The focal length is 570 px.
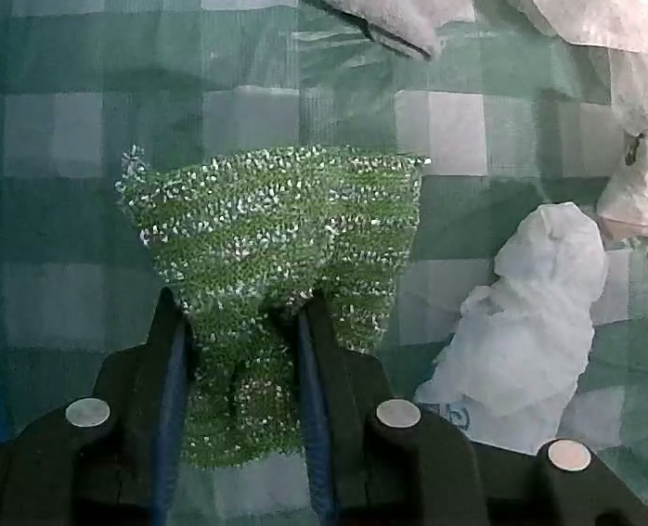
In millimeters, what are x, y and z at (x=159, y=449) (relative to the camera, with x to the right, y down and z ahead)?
(-23, 28, 79)

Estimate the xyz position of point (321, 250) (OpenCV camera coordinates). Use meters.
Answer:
(0.000, -0.002, 0.117)

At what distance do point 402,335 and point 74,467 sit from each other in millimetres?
143

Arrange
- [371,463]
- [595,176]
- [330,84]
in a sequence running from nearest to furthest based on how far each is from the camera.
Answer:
[371,463] → [330,84] → [595,176]

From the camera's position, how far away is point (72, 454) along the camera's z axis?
0.071 m

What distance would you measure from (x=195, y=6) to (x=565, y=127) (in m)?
0.150

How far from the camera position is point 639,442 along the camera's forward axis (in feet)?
0.744

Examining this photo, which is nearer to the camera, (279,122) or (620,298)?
(279,122)

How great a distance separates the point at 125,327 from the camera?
180 millimetres

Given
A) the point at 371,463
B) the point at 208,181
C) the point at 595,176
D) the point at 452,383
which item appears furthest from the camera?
the point at 595,176

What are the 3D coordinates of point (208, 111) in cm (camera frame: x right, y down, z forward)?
(-3.8, -5.0, 18.1)

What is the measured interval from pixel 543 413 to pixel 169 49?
0.172 meters

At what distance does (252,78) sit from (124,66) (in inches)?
1.74

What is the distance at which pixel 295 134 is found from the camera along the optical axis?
0.187 meters

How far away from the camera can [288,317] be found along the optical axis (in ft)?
0.377

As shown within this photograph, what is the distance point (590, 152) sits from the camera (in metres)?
0.212

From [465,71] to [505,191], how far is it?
47 mm

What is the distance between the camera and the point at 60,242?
0.570 ft

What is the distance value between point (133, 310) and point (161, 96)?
7.2 centimetres

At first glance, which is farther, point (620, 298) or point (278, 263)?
point (620, 298)

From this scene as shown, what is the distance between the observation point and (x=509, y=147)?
0.669ft

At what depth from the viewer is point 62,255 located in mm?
174
